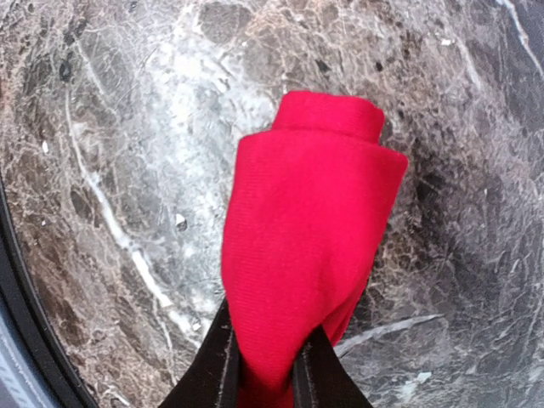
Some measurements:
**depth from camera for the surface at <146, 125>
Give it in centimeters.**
Maybe 9.0 cm.

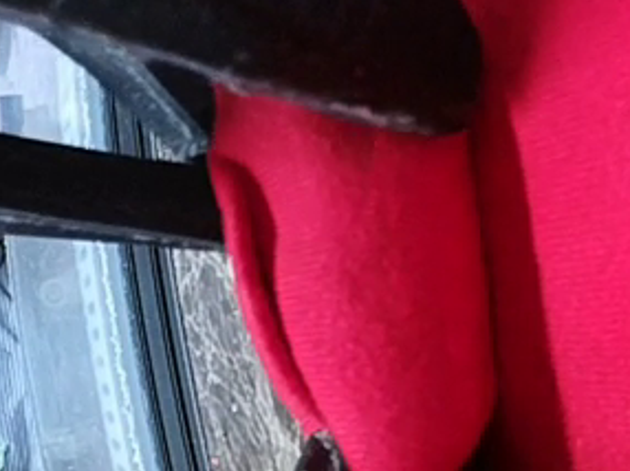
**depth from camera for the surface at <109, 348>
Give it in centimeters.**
Maybe 27.5 cm.

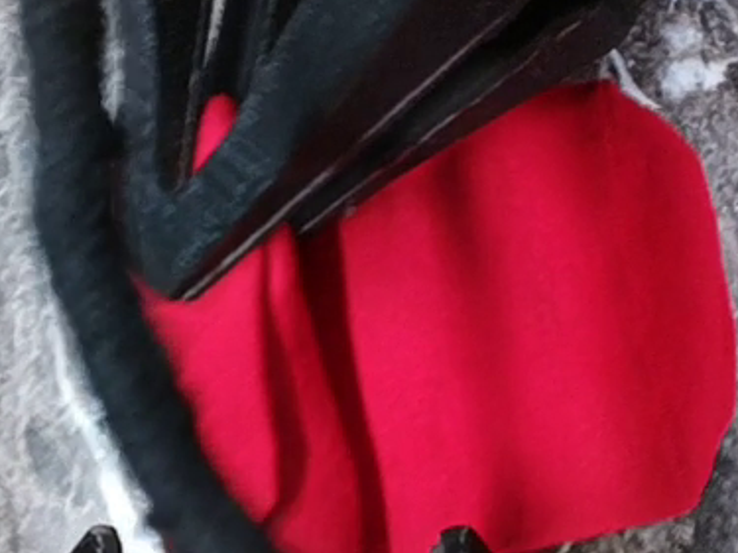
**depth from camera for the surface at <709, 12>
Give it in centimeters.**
Maybe 12.7 cm.

